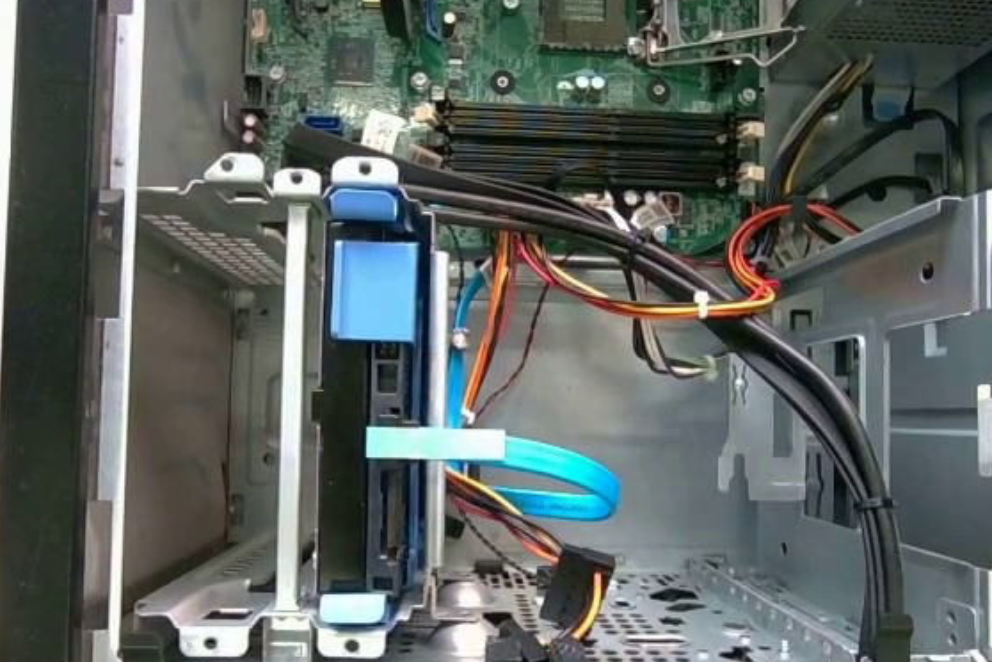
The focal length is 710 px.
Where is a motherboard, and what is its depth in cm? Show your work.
Pixel: (496, 66)
Edges: (244, 106), (760, 106)
Apparent size = 760 - 244 = 516 px
Real size ≈ 24.1 cm
Depth = focal length · real size / apparent size = 710 · 24.1 / 516 = 33.2 cm
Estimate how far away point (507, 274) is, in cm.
27.2
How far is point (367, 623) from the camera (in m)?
0.181
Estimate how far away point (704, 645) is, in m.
0.228
